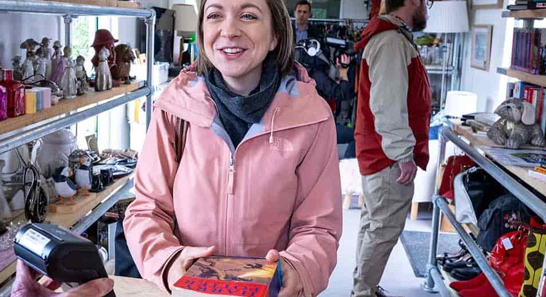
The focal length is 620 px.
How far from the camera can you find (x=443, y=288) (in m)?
3.77

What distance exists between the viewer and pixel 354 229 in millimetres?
5224

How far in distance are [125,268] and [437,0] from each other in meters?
7.06

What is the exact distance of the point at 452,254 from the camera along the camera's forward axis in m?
4.61

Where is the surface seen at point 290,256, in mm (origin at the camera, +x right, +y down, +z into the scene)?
(34, 236, 1384)

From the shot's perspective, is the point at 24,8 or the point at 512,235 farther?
the point at 512,235

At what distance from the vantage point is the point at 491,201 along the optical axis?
357 centimetres

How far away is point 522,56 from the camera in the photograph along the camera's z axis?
4.18 metres

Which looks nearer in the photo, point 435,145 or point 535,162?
point 535,162

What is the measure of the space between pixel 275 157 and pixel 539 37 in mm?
2855

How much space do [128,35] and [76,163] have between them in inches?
98.3

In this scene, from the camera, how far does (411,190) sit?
10.9ft

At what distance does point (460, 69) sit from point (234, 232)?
596 cm

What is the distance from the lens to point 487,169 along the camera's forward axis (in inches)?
126

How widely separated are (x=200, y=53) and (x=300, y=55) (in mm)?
4080

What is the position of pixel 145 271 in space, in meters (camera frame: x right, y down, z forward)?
(-0.28, 0.27, 1.37)

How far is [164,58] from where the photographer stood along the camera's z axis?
295 inches

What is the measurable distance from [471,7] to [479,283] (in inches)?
160

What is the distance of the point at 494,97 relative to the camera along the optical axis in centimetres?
568

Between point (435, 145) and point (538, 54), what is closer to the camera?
point (538, 54)

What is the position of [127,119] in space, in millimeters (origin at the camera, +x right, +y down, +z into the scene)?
(-1372, -273, 5763)

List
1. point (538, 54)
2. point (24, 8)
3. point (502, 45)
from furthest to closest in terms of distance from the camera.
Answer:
1. point (502, 45)
2. point (538, 54)
3. point (24, 8)

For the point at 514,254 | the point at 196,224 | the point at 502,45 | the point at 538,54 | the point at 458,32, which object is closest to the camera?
the point at 196,224
